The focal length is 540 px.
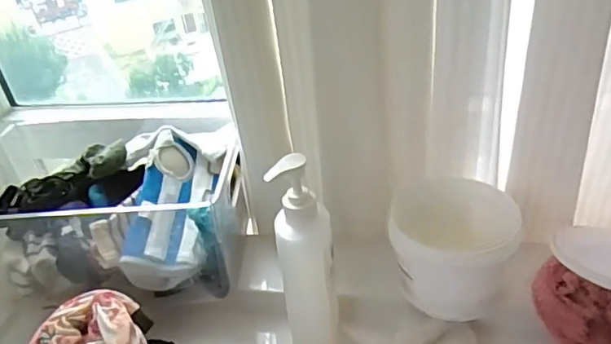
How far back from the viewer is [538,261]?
56.7cm

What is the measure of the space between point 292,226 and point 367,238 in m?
0.203

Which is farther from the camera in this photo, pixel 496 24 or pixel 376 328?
pixel 376 328

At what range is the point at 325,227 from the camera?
0.511 m

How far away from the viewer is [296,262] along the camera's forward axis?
0.517m

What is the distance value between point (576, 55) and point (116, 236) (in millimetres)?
513

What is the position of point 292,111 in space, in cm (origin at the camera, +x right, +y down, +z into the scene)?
(-1.4, -6.7, 59.8)

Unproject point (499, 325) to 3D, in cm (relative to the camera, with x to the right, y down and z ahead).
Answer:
(20.7, 16.4, 57.5)

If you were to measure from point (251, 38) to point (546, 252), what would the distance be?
0.375m

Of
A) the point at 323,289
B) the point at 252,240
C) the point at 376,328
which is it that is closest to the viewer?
the point at 323,289

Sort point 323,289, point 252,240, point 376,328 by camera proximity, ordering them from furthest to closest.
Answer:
point 252,240, point 376,328, point 323,289

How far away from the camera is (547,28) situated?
1.582 ft

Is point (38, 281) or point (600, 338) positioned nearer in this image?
point (600, 338)

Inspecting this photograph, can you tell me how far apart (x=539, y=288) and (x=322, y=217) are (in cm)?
24.0

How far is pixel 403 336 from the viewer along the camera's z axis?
54.5 cm

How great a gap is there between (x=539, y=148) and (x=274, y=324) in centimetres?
37.9

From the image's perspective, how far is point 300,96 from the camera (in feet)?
1.885

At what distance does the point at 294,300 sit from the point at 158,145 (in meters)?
0.268

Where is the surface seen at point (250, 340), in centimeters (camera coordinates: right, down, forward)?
(-7.0, 21.6, 69.2)

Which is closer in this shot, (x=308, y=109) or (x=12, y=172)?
(x=308, y=109)

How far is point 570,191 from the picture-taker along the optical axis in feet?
1.928

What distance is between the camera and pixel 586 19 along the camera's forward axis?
466 millimetres

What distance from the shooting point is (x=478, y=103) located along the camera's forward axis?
539mm
